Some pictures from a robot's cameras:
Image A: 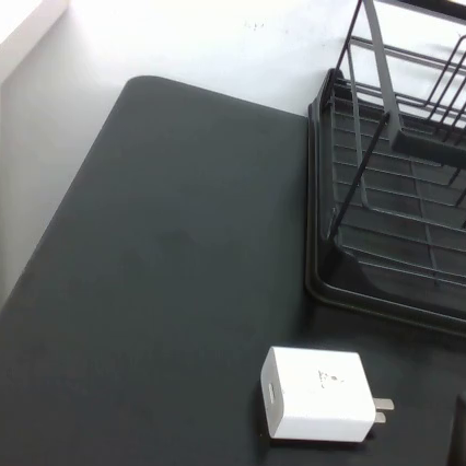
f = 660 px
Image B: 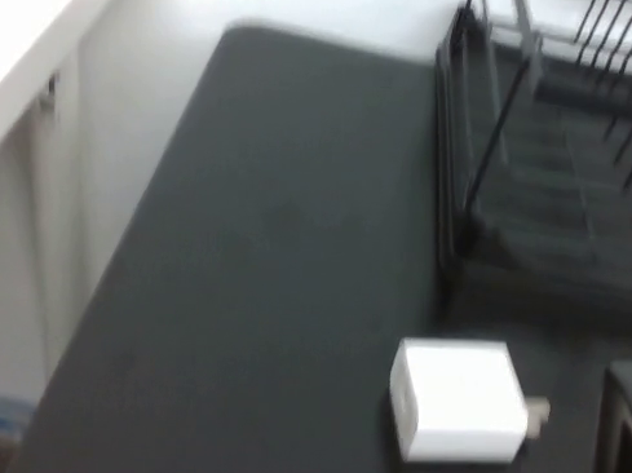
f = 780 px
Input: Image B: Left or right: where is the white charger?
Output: right
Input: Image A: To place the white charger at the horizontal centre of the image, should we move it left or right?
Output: left
